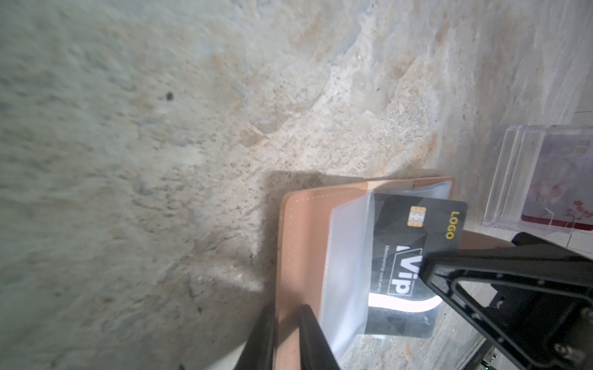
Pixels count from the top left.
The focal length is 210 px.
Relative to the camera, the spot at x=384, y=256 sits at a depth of 13.0 centimetres.
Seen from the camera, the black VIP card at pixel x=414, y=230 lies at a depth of 12.8 centimetres.
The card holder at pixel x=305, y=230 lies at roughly 9.5 centimetres from the camera.
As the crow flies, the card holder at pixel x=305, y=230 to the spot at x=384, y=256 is 6.7 centimetres.
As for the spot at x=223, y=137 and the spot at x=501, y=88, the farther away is the spot at x=501, y=88.
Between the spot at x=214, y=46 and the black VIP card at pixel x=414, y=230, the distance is 13.6 centimetres.
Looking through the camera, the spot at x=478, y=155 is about 19.8 centimetres away.
